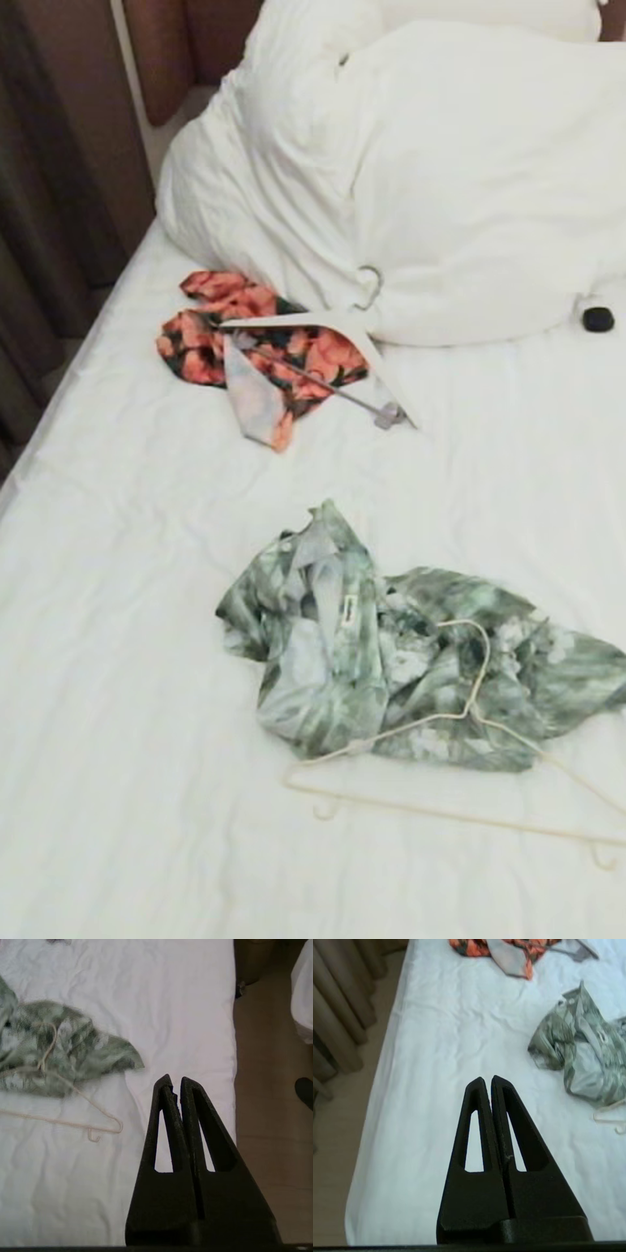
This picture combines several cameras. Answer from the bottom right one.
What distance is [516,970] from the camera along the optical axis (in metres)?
0.897

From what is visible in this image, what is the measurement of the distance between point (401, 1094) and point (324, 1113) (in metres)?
1.073

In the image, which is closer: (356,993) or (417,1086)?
(417,1086)

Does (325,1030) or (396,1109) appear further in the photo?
(325,1030)

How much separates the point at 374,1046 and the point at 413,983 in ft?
3.137

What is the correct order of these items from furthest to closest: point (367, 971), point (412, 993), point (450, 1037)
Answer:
point (367, 971), point (412, 993), point (450, 1037)

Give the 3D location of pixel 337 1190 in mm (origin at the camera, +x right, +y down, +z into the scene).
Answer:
(-617, 441, 1278)

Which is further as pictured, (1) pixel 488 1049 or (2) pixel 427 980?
(2) pixel 427 980

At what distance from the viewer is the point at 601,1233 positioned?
0.489 meters

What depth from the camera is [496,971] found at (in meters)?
0.927

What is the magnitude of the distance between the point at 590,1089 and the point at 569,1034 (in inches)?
5.36

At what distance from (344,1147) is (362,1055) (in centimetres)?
65.0

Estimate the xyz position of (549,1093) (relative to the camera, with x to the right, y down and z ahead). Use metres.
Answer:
(0.186, -0.005, 0.656)

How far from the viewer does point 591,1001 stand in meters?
0.723

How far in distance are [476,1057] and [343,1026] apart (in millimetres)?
998

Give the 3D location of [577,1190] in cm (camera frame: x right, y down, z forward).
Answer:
(20.6, 18.1, 53.3)

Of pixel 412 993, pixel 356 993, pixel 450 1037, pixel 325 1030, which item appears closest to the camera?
pixel 450 1037

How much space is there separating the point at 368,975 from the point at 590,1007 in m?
1.574

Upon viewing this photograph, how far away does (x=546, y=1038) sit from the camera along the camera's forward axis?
2.223ft

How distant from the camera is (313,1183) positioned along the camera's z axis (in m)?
1.319

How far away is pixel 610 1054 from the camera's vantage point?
63.8cm

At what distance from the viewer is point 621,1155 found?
55.7 centimetres

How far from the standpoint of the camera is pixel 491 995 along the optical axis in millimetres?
868
